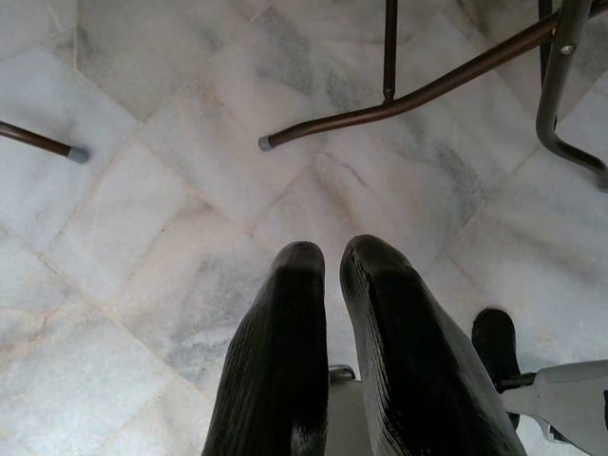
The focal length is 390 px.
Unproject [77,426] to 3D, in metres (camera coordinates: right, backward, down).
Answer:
(-0.385, -0.638, 0.335)

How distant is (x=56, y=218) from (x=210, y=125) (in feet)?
1.053

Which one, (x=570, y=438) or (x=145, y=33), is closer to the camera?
(x=570, y=438)

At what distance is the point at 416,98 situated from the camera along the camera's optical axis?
1.731 ft

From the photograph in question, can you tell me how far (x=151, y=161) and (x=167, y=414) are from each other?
0.442 meters

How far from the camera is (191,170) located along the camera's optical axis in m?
0.704

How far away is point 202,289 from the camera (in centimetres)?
67.2

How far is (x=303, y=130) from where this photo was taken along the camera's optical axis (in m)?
0.640

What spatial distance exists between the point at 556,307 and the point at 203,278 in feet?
2.034

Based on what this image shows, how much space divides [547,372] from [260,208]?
1.684 ft

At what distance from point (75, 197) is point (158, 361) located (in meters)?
0.330

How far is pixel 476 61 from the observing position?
0.447 m

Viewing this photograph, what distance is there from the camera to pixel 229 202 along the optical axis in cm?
69.6

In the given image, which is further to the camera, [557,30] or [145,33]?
[145,33]

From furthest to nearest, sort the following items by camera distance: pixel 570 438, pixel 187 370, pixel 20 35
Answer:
pixel 20 35 → pixel 187 370 → pixel 570 438

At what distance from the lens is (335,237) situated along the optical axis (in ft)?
2.260

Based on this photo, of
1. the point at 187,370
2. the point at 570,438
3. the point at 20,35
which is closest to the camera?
the point at 570,438

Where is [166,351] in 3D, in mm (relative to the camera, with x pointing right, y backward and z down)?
(-242, -657, 214)

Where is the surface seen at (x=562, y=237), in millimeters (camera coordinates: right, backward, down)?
(460, -694, 22)

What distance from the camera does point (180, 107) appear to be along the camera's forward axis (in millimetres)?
726

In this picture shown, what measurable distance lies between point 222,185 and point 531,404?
60.9 centimetres

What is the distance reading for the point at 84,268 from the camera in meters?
0.674

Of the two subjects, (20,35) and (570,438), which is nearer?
(570,438)
